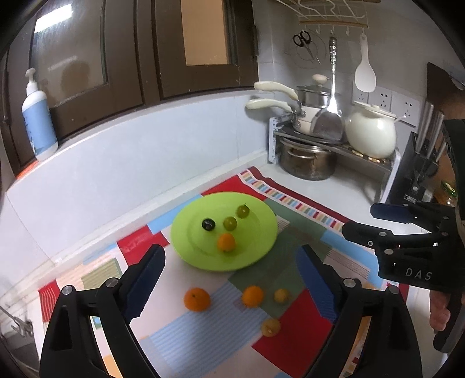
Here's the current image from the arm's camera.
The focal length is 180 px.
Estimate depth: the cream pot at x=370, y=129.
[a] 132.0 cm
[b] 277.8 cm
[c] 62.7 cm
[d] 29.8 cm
d
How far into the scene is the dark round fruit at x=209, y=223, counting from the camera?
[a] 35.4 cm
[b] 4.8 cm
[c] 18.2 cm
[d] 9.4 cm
a
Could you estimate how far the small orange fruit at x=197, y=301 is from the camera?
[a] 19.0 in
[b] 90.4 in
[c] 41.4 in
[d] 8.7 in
d
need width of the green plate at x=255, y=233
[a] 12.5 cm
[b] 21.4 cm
b
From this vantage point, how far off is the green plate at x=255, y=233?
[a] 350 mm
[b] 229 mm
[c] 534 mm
a
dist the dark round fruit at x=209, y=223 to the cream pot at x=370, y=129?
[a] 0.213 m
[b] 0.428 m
b
